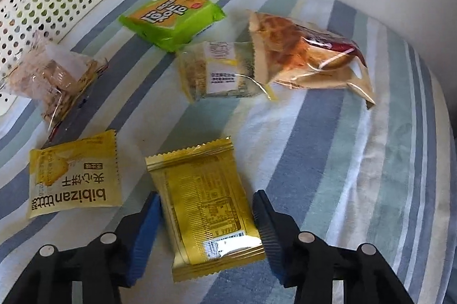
Query: Reading the image from its top edge downward, does the green packet seen at [172, 17] come before the gold packet seen at [208, 207]?
Result: Yes.
Query: After exchanging the two side halves of this picture, would the right half contain the yellow bibizan packet seen at [75, 179]?
Result: Yes.
